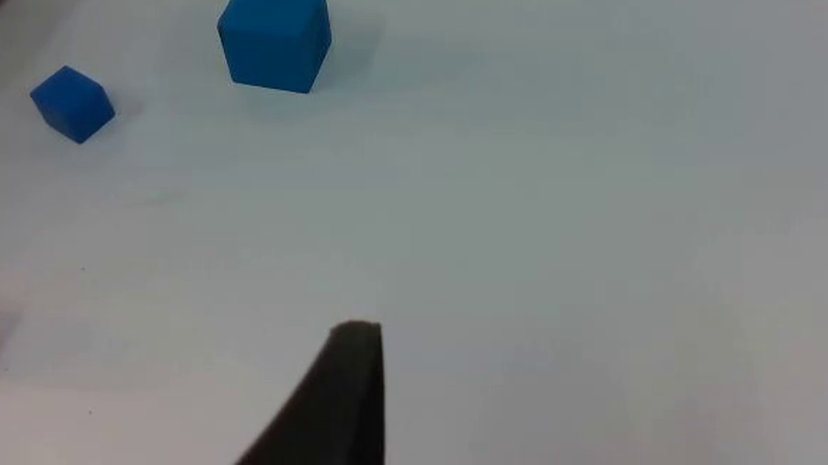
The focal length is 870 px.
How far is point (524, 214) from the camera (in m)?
0.471
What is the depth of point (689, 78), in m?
0.532
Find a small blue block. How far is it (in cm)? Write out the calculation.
Location: (72, 104)
Edges: (51, 76), (96, 132)
Size in the image = sqrt((96 - 51)^2 + (132 - 76)^2) = 72 px
Real size: about 4.0 cm
Depth = focal length * real size / size in the image = 870 * 4.0 / 72 = 48.3 cm
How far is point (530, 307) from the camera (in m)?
0.434
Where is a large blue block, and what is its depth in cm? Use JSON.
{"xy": [274, 33], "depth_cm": 49.6}
